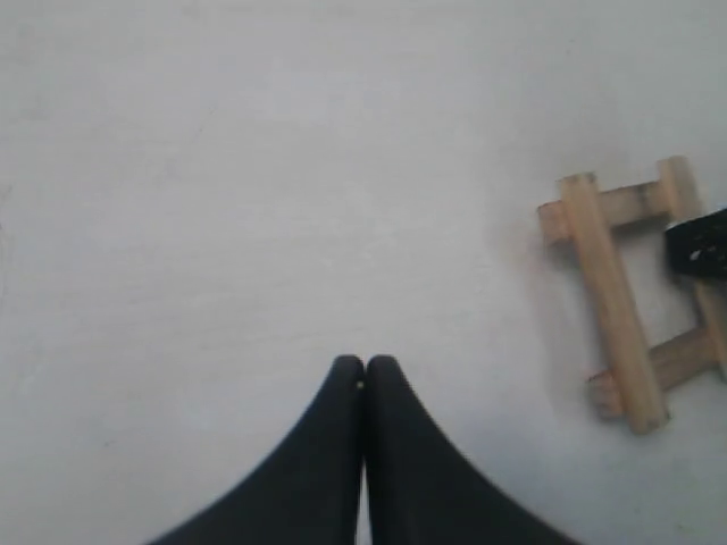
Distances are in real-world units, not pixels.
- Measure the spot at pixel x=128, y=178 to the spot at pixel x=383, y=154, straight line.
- ~4.5 inches
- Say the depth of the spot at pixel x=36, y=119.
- ~8.6 inches
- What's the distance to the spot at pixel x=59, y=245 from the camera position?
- ~8.2 inches
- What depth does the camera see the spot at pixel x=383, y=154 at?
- ~10.5 inches
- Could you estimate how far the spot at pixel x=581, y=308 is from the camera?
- ~10.9 inches
